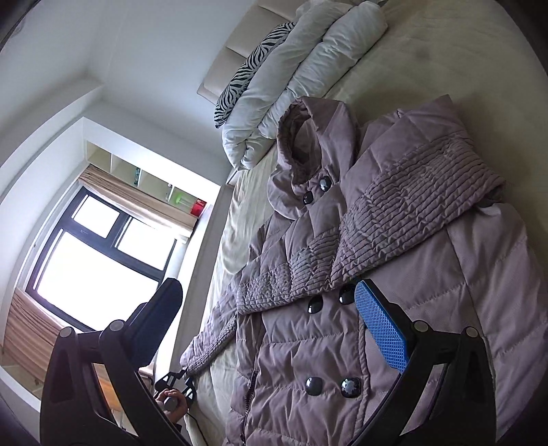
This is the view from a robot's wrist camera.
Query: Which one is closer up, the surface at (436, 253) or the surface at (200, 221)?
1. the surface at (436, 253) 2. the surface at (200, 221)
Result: 1
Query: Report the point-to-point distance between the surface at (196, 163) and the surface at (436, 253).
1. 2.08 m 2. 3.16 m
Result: 1
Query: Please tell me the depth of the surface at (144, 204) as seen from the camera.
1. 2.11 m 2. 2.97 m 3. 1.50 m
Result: 1
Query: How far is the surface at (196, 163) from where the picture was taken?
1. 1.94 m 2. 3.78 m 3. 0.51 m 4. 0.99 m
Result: 1
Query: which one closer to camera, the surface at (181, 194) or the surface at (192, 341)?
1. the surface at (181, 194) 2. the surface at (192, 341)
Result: 2
